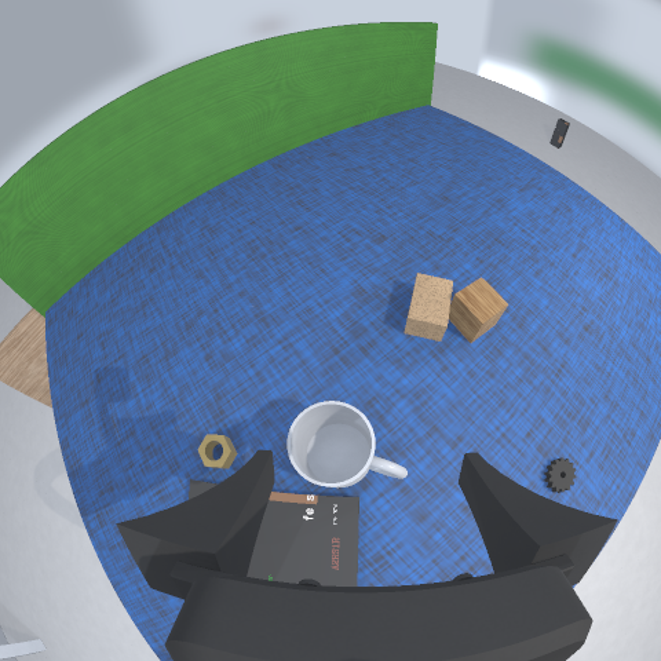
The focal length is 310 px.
the nut at 208,452 left-right relation to gripper: left
alignment offset from the gripper axis to the box at 430,307: right: 9.0 cm, then up: 4.1 cm
Image up/down needed from the gripper's centerline for the gear at 559,475: down
